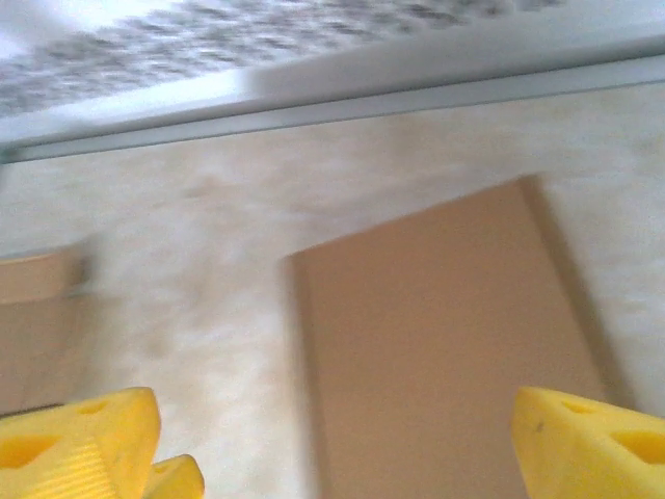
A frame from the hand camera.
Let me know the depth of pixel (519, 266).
20.0 cm
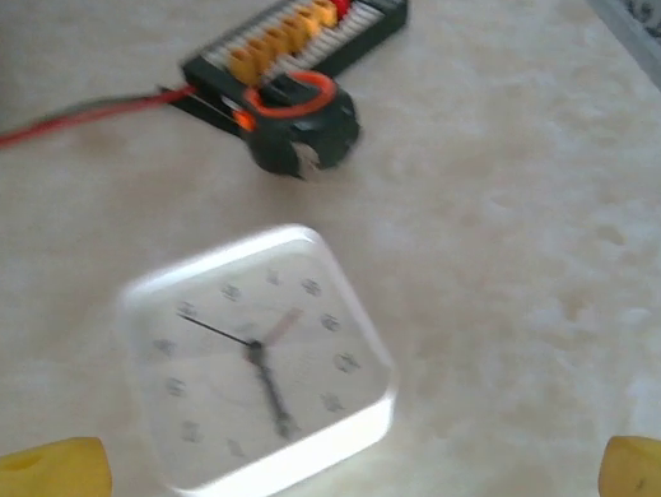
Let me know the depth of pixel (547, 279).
22.8 cm
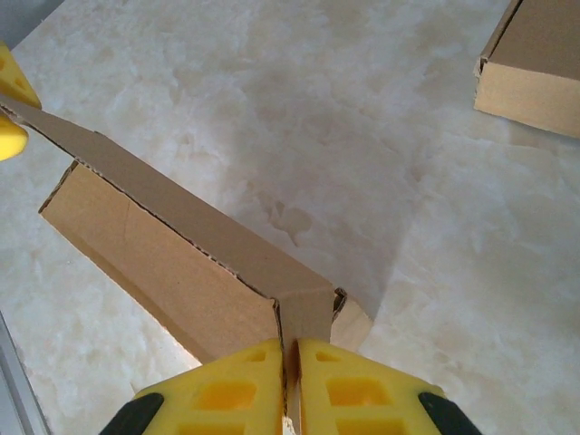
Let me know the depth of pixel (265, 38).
38.1 cm
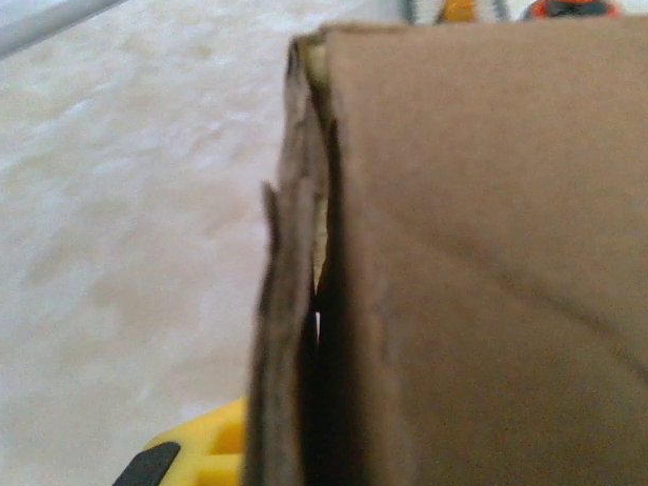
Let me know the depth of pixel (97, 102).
24.0 cm
